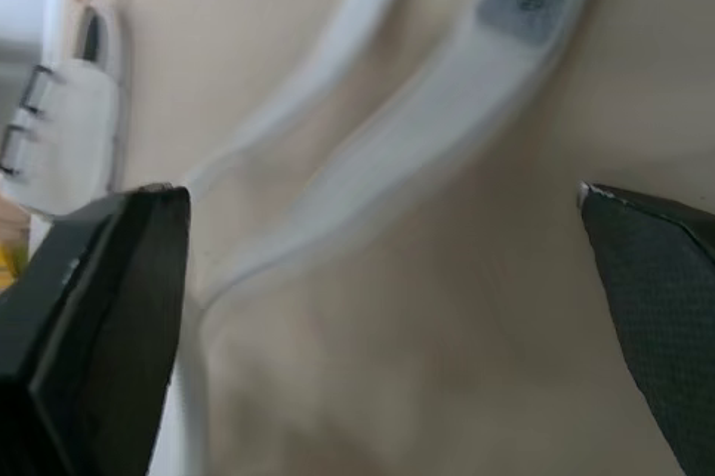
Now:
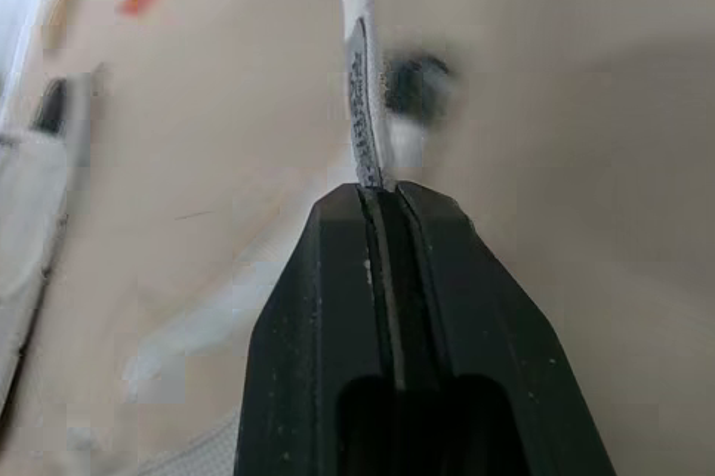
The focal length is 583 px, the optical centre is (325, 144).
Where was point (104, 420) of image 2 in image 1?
hidden
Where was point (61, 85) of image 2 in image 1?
[92, 15]
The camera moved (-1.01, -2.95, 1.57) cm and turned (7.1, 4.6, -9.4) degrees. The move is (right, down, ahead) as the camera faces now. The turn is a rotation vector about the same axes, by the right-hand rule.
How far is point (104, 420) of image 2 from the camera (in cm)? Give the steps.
In image 1: hidden, so can't triangulate
Estimated depth: about 24.6 cm
